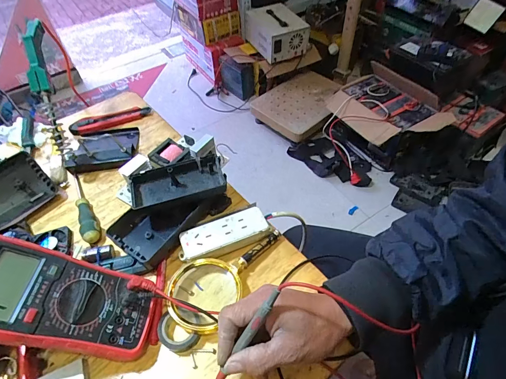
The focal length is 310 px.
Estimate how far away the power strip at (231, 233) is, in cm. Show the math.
Opposite edges: (179, 256), (268, 222)
True size across the line of sight ≈ 13.3 cm
Size in the image = √((268 - 179)² + (256 - 222)²) = 95 px
Distance = focal length × true size / size in the image = 310 × 13.3 / 95 = 43.4 cm
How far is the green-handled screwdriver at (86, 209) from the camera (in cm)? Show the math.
Opposite edges: (75, 173), (94, 244)
True size across the line of sight ≈ 11.4 cm
Size in the image = √((94 - 75)² + (244 - 173)²) = 73 px
Distance = focal length × true size / size in the image = 310 × 11.4 / 73 = 48.4 cm
